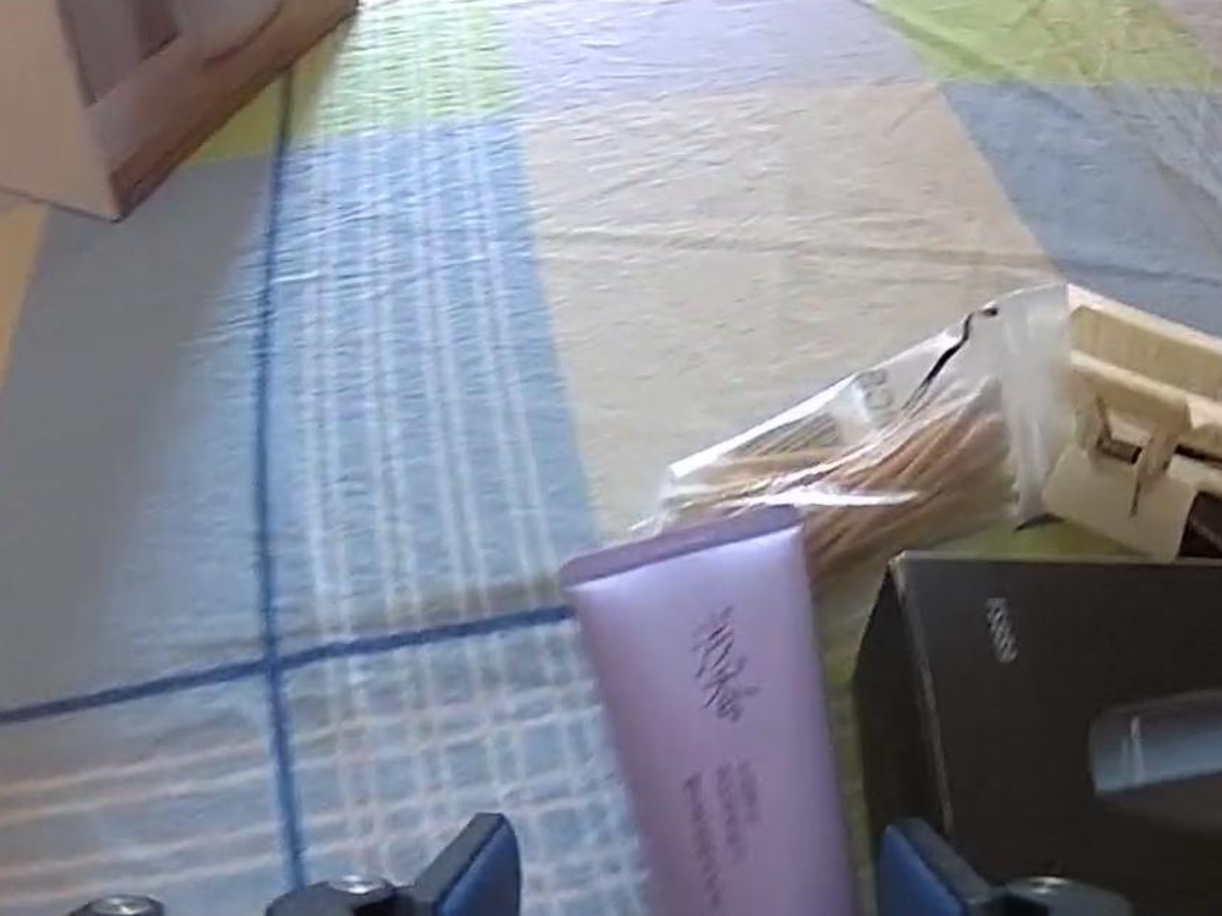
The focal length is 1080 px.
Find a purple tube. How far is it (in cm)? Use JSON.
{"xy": [694, 625], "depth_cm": 18.9}
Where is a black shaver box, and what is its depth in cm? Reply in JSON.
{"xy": [1208, 742], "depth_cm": 16.9}
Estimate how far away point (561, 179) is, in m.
0.292
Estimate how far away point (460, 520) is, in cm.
22.9
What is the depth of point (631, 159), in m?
0.300
